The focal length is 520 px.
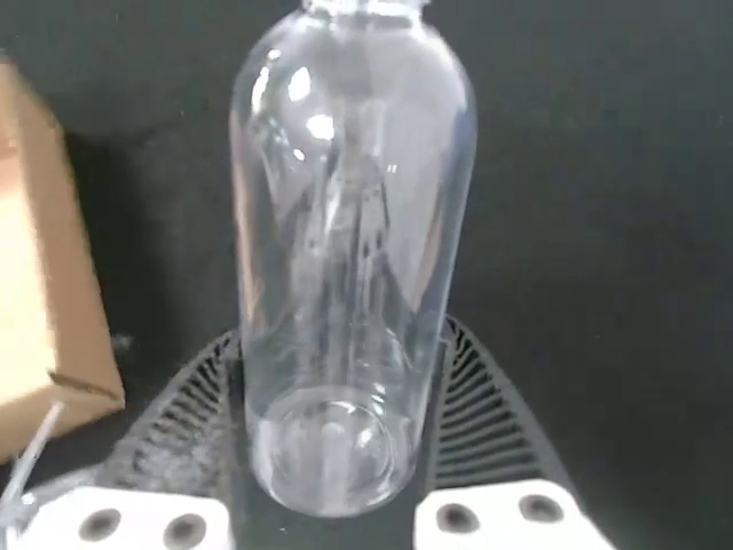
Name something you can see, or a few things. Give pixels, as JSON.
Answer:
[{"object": "bottle", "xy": [344, 264]}]

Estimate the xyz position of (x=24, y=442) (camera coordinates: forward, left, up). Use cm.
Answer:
(20.9, 13.5, -6.9)

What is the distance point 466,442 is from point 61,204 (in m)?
0.213

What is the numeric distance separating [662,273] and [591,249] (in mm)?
31

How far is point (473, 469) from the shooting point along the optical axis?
11.1cm

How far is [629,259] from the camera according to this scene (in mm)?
236

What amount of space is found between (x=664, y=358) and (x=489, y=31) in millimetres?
194

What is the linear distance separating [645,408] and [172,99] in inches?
10.92

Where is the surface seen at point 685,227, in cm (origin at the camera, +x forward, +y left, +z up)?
(23.9, -14.9, 2.0)

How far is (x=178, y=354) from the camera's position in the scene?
0.232 meters

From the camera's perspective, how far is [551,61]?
28.2cm

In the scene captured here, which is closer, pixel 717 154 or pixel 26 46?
pixel 717 154

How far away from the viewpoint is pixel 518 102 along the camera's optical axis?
273mm

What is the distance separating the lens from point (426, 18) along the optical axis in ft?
0.982

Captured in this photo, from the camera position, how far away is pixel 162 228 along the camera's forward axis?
0.844 feet

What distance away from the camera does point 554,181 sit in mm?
254
